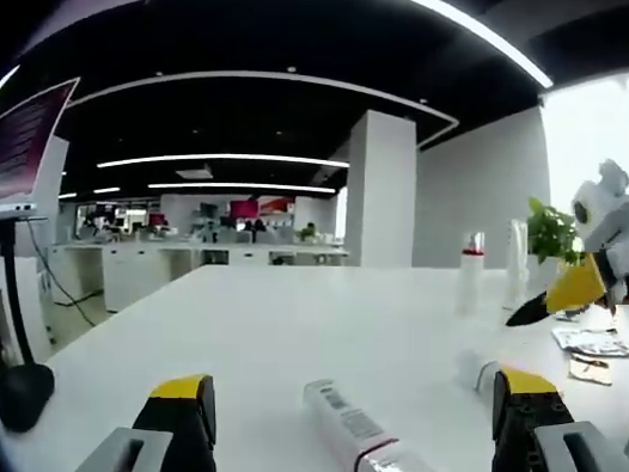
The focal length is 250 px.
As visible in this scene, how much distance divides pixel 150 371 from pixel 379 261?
2837 mm

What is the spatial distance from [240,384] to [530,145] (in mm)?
2962

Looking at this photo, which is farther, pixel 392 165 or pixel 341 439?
pixel 392 165

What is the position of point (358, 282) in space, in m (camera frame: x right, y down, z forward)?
(0.133, 0.142, 0.755)

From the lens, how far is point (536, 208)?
76.5 cm

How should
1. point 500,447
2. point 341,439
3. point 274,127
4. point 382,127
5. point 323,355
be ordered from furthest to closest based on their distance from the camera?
point 274,127, point 382,127, point 323,355, point 341,439, point 500,447

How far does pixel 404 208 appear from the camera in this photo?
9.564ft

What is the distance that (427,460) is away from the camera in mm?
99

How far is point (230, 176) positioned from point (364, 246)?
3.861m

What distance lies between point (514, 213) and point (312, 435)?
284.1cm

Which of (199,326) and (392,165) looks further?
(392,165)

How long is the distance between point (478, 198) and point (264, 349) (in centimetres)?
317.6

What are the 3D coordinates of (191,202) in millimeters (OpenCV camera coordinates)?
(-2841, -817, 5329)

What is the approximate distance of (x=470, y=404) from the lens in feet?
0.491

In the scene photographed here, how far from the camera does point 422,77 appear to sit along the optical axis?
7.008 ft

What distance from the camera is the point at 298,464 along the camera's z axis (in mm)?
107

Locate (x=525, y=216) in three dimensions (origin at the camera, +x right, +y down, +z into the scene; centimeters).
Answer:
(208.4, -25.8, 187.8)

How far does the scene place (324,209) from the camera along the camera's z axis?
17.452ft

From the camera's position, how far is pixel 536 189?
1.737 meters

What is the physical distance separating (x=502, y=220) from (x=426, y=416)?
2861 millimetres

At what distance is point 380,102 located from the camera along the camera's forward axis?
2777mm

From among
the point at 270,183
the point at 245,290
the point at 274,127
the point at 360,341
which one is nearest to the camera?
the point at 360,341

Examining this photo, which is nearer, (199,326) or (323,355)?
(323,355)
